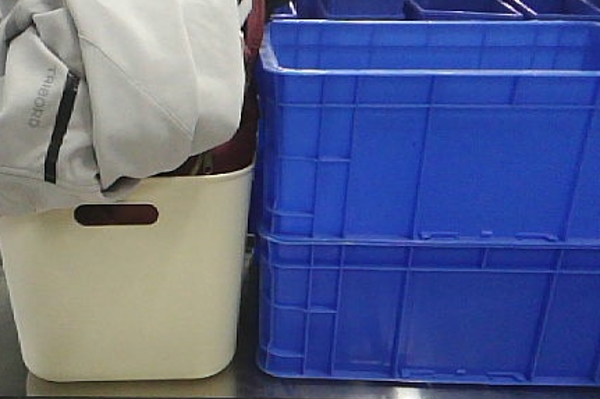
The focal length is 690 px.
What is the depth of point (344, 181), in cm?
62.7
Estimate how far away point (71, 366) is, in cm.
69.9
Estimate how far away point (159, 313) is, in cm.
67.6
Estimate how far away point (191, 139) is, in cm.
54.1
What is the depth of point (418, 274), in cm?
66.5
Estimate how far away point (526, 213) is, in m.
0.640
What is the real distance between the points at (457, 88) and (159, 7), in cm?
26.5
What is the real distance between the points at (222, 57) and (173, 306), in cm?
24.3
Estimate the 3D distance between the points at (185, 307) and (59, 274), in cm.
12.6
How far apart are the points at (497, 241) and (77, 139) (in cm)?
40.3
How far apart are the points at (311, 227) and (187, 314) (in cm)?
14.9
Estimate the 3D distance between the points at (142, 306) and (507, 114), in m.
0.378
